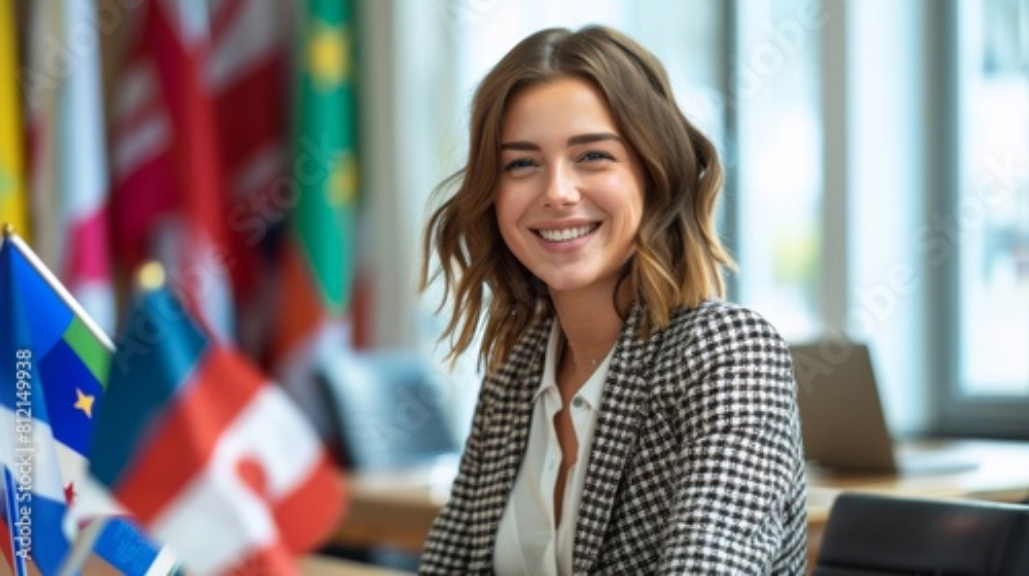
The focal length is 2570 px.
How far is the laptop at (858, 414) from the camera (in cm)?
532.5
